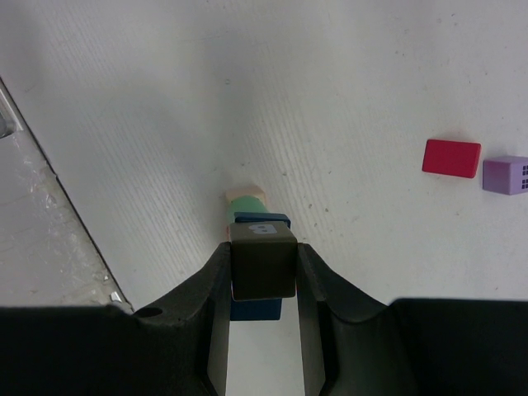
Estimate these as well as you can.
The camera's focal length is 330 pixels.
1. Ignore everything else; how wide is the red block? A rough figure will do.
It measures about 0.03 m.
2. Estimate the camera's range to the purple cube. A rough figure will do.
It's 0.29 m away.
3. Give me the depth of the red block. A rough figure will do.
It's 0.28 m away.
